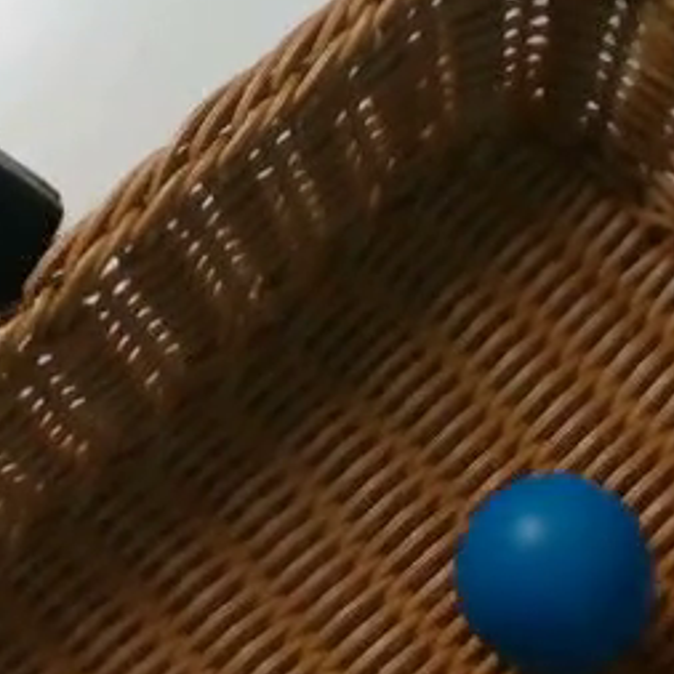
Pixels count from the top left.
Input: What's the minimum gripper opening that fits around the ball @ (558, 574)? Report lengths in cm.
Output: Approx. 4.3cm.
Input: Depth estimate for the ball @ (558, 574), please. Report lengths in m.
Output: Approx. 0.354m.
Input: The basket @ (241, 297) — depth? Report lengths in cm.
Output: Approx. 41.5cm.
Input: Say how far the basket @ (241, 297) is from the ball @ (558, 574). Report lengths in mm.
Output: Approx. 108mm.
